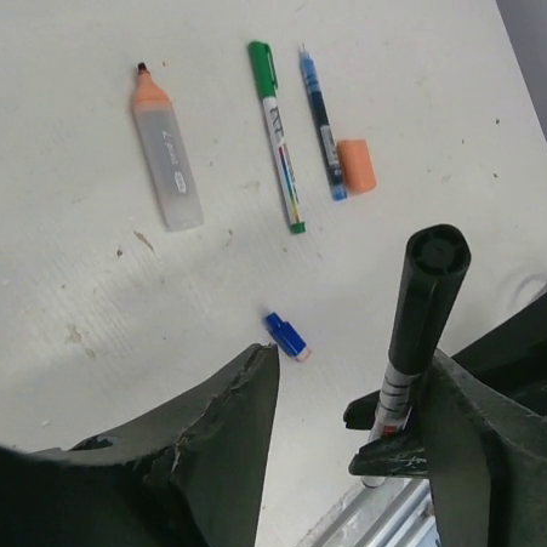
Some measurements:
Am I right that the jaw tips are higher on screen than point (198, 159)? no
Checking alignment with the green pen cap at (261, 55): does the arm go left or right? left
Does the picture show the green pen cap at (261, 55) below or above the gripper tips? above
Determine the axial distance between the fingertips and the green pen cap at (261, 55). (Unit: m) 0.266 meters
